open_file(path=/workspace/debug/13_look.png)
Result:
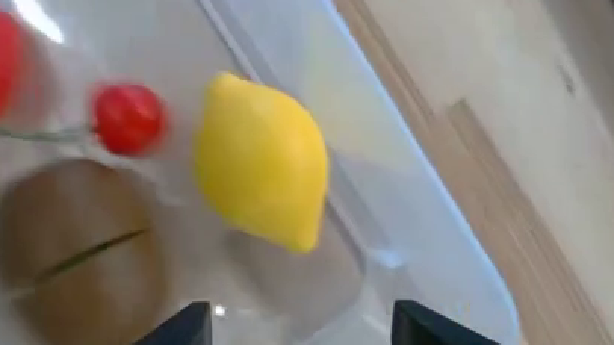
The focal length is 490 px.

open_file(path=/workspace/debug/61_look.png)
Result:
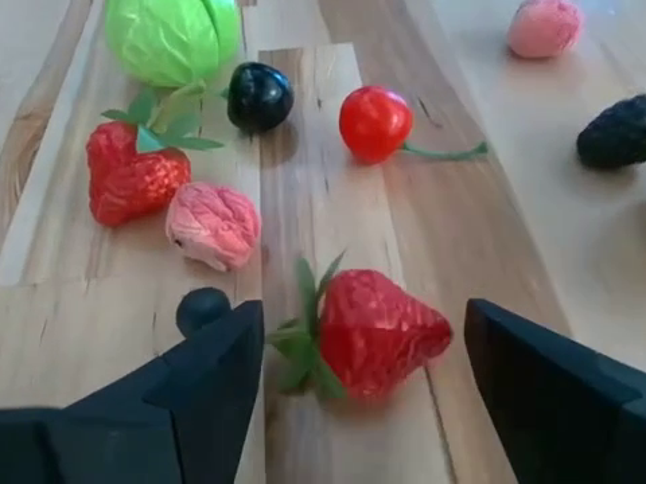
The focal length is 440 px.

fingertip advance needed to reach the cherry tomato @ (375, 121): 6 cm.
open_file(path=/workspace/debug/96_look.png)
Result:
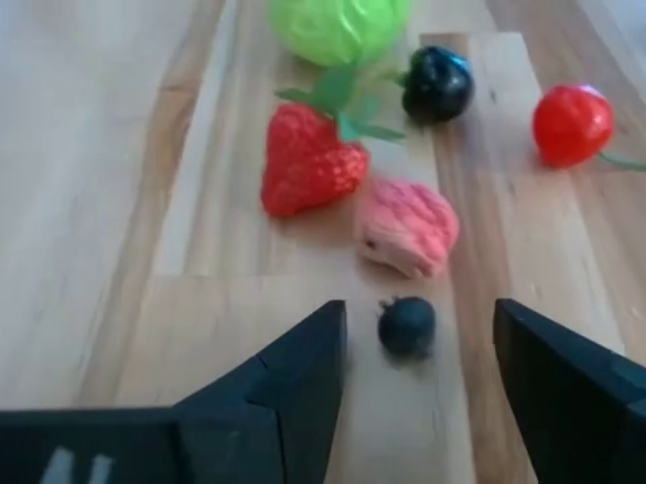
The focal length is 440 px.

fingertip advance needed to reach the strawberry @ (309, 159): 2 cm.
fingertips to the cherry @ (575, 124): 8 cm.
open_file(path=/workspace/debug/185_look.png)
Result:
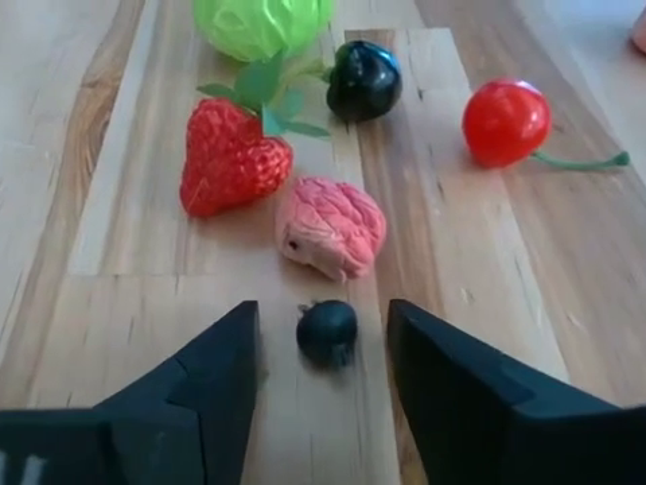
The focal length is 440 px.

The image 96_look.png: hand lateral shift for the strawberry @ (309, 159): 3 cm to the left.
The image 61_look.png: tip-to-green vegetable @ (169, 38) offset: 7 cm to the left, 7 cm up, 8 cm forward.
